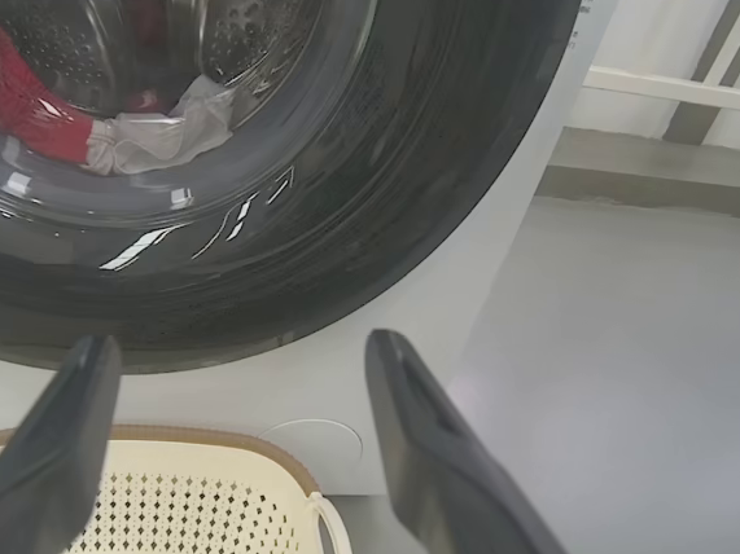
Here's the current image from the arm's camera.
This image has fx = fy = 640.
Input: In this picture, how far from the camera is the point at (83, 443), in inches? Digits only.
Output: 3.0
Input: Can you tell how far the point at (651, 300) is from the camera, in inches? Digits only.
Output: 46.2
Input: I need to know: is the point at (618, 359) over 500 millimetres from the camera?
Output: Yep.
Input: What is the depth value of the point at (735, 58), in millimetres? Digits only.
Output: 1674
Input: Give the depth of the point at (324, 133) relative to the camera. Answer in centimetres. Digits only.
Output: 38.1
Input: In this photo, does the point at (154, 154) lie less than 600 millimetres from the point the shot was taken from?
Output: Yep.
